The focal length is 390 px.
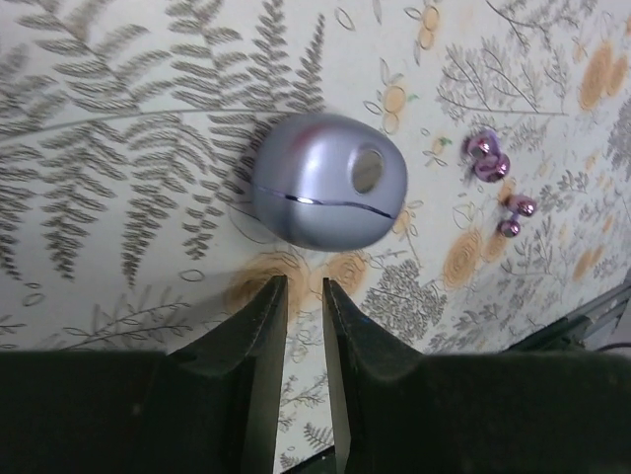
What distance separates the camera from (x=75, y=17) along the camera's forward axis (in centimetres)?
9.3

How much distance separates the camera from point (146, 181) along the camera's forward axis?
0.380 feet

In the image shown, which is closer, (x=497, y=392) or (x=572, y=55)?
(x=497, y=392)

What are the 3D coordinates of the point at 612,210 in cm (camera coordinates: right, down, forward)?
(33.4, -3.3, 41.8)

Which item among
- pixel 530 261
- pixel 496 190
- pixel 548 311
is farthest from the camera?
pixel 548 311

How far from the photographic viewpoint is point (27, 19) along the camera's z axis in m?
0.088

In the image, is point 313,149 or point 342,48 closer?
point 313,149

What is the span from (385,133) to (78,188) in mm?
121

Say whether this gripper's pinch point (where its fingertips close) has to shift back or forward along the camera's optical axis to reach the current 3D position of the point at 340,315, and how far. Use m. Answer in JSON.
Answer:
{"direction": "back", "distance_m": 0.046}

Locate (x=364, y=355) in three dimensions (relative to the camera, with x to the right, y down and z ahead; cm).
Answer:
(1.1, 2.3, 7.6)

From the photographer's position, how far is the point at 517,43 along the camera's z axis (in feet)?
0.673

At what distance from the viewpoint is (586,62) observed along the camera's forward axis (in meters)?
0.261

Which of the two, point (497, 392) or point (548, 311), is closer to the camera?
point (497, 392)

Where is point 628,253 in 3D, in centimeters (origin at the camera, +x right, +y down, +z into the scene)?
(44.8, 1.8, 53.4)

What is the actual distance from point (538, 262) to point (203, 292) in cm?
30.8

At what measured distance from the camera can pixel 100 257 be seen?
115mm

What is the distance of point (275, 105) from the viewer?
5.23 inches

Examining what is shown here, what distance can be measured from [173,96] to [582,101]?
0.296m

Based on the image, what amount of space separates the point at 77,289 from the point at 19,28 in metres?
0.069

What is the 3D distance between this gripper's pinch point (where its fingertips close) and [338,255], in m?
0.034

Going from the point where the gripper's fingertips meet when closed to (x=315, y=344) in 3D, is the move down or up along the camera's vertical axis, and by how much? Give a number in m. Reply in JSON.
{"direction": "down", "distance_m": 0.033}

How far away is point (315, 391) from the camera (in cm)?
20.3

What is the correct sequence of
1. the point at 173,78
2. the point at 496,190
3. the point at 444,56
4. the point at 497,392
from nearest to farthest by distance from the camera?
the point at 497,392, the point at 173,78, the point at 444,56, the point at 496,190

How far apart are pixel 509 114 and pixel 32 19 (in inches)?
8.98

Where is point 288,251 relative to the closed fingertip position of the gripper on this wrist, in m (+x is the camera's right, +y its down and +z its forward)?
(-0.007, -0.014, 0.009)

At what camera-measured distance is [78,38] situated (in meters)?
0.094

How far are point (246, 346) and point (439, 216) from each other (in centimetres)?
16.3
